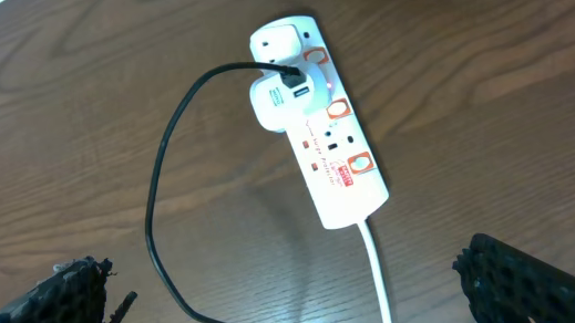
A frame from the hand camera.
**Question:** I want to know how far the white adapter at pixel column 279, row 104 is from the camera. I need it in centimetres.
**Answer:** About 30.9 cm.

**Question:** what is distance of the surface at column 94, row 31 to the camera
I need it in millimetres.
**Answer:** About 419 mm.

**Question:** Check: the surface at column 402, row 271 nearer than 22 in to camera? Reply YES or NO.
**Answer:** YES.

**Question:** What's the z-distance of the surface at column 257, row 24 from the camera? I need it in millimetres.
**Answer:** About 375 mm.

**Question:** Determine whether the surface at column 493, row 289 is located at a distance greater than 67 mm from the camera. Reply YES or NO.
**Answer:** YES.

